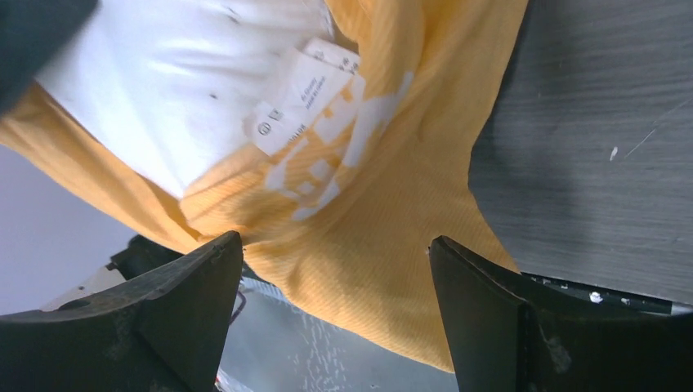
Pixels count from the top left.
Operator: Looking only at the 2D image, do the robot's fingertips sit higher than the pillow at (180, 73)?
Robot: No.
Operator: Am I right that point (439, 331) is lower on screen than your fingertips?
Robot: Yes.
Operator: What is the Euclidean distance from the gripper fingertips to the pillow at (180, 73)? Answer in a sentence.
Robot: Measured from the fingertips, the pillow at (180, 73) is 9.8 cm away.
